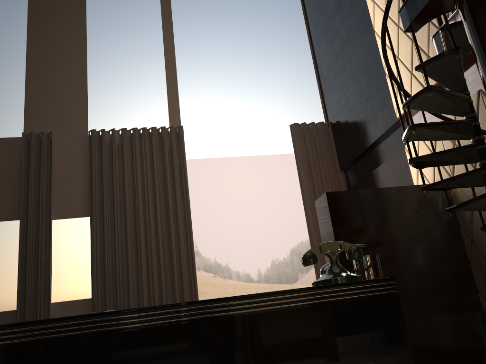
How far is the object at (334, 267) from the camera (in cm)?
127.4
